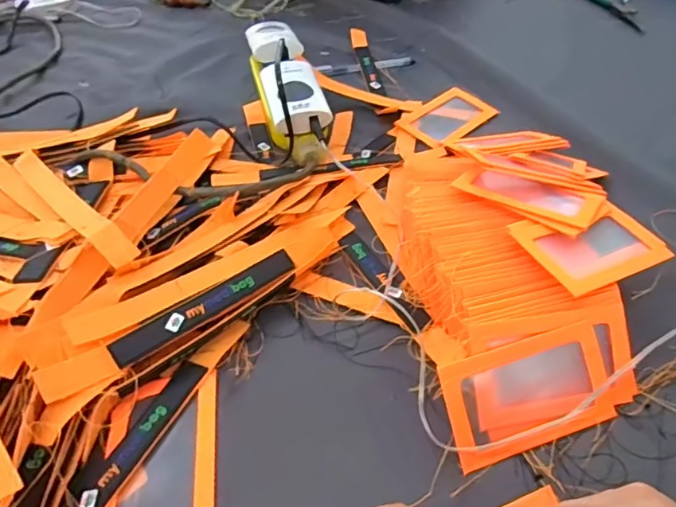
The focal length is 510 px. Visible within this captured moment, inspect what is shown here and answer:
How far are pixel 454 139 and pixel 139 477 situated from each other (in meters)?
0.402

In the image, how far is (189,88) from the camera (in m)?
0.616

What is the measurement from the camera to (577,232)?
32.9 centimetres

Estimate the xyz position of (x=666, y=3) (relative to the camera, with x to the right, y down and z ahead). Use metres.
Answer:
(0.486, -0.370, 0.709)

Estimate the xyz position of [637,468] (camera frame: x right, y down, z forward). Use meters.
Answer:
(0.175, 0.125, 0.278)

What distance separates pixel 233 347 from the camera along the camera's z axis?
0.366m

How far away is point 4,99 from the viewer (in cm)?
62.8

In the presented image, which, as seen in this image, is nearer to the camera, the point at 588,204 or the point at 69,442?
the point at 69,442

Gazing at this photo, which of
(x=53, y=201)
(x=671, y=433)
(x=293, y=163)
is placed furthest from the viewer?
(x=293, y=163)

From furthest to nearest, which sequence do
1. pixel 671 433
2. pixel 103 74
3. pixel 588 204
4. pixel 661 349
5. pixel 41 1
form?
pixel 41 1 > pixel 103 74 > pixel 588 204 > pixel 661 349 > pixel 671 433

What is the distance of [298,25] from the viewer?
71.5cm

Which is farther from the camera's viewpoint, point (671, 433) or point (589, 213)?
point (589, 213)

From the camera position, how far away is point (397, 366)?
0.341 metres

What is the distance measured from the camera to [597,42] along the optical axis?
0.658 meters

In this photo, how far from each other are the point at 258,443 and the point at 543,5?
2.447 feet

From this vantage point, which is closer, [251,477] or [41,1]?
[251,477]

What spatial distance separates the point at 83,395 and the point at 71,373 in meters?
0.016

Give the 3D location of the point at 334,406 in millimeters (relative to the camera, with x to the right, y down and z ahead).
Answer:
(-1, 99, 329)

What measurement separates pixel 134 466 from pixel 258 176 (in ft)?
0.871

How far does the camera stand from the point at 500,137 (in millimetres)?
504

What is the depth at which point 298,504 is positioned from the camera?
0.295 m

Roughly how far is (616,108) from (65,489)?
59.3 cm

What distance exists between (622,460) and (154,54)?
68.3 cm
